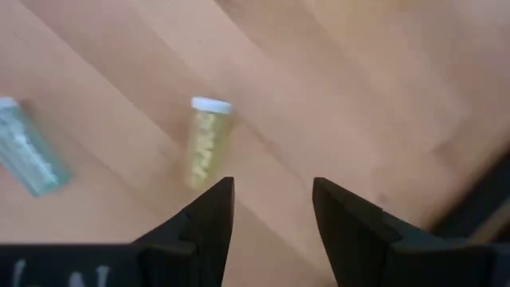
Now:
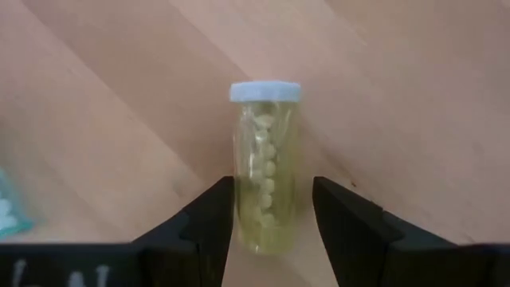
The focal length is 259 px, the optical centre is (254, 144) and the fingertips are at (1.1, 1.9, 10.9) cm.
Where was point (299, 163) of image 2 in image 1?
[228, 139]
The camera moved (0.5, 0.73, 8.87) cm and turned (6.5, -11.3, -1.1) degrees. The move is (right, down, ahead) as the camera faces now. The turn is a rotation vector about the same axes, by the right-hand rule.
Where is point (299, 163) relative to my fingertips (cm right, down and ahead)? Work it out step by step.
Same point in image 1: (228, 139)
Lens distortion: small, but there's too little parallax to triangulate reliably
Depth by eye ≈ 11.6 cm
Right of the camera = (x - centre x) × depth / focal length = (299 - 254) × 11.6 / 259 = 2.0 cm
Down from the camera = (y - centre y) × depth / focal length = (163 - 144) × 11.6 / 259 = 0.9 cm
From the fingertips = (right, down, depth) - fingertips = (2.0, 0.9, 11.6) - (1.1, 1.9, 10.9) = (0.9, -1.0, 0.7) cm
If I closed now, would that point be between the fingertips? maybe
